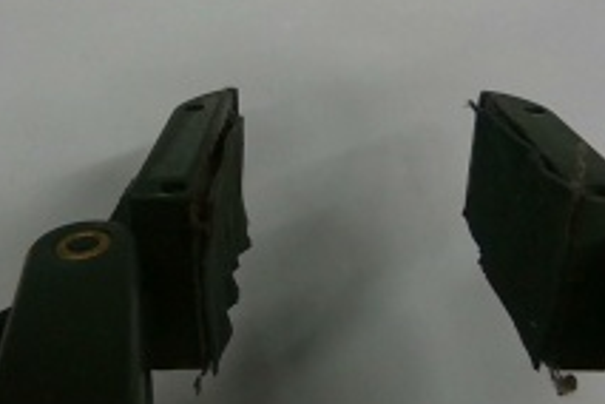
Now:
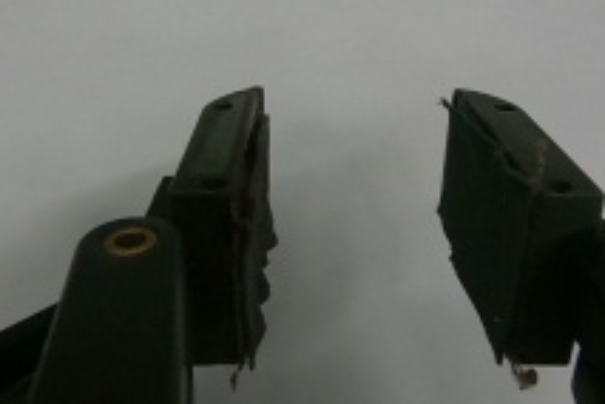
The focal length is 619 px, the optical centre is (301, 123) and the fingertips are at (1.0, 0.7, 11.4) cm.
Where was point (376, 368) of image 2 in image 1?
[397, 366]
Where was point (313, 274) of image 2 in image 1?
[321, 269]
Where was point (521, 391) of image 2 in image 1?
[559, 396]
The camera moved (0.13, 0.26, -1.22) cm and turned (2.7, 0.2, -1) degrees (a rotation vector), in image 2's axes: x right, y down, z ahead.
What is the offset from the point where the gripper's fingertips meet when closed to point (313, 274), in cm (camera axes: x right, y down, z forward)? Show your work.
Match in image 1: (321, 269)
Lens distortion: small
With the camera's turn undone = (321, 269) rotated by (-2.7, -0.2, 1) degrees = (316, 300)
Shift in y = 300 − 274 = 26 px
Pixels from centre = 300 − 123 = 177 px
Depth = (focal length × move down − pixels from centre × move ahead) / shift = (619 × 0.26 − 177 × (-1.22)) / 26 = (160.94 − (-215.94)) / 26 = 376.88 / 26 = 14.5 cm
Right of the camera = (x − centre x) × depth / focal length = (313 − 301) × 14.5 / 619 = 0.3 cm
Down from the camera = (y − centre y) × depth / focal length = (274 − 123) × 14.5 / 619 = 3.5 cm
From the fingertips = (right, down, depth) − fingertips = (0.3, 3.5, 14.5) − (1.0, 0.7, 11.4) = (-0.7, 2.8, 3.1) cm
Between the fingers? no
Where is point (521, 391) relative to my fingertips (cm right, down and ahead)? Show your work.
Match in image 1: (559, 396)
Lens distortion: small
With the camera's turn undone = (559, 396) rotated by (-2.7, -0.2, 1) degrees = (557, 436)
Shift in y = 436 − 391 = 45 px
Pixels from centre = 436 − 123 = 313 px
Depth = (focal length × move down − pixels from centre × move ahead) / shift = (619 × 0.26 − 313 × (-1.22)) / 45 = (160.94 − (-381.86)) / 45 = 542.8 / 45 = 12.1 cm
Right of the camera = (x − centre x) × depth / focal length = (521 − 301) × 12.1 / 619 = 4.3 cm
Down from the camera = (y − centre y) × depth / focal length = (391 − 123) × 12.1 / 619 = 5.2 cm
From the fingertips = (right, down, depth) − fingertips = (4.3, 5.2, 12.1) − (1.0, 0.7, 11.4) = (3.3, 4.5, 0.7) cm
Between the fingers? no
